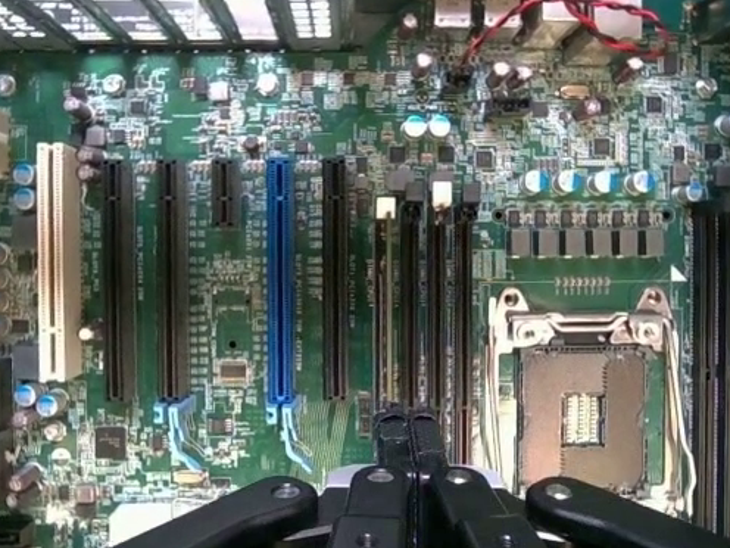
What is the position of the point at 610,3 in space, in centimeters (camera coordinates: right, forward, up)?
(8.0, 18.7, 8.8)

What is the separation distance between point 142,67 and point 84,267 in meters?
0.079

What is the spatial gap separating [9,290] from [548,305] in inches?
8.11

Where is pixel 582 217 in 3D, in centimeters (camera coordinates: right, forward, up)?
(8.4, 22.4, 2.2)

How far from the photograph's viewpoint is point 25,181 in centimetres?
20.9

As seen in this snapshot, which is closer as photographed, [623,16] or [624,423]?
[623,16]

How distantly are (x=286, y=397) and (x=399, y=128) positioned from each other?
0.109 meters

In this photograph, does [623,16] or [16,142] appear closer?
[623,16]

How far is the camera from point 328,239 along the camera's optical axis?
213 mm

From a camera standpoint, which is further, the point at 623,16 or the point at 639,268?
the point at 639,268

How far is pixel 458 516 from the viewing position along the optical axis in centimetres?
9.8

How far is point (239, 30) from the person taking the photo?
20.6 cm

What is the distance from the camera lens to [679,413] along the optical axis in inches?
8.69

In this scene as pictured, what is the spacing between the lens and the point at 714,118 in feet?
0.739

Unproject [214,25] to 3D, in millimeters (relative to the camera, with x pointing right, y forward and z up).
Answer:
(-53, 199, 86)

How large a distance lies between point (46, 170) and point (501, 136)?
0.167 metres

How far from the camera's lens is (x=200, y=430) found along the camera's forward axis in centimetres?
22.3

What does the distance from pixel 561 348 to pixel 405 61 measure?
4.92 inches

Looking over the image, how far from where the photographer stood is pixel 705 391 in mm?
224

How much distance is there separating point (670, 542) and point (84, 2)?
20.6 cm

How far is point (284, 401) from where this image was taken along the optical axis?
0.212 metres
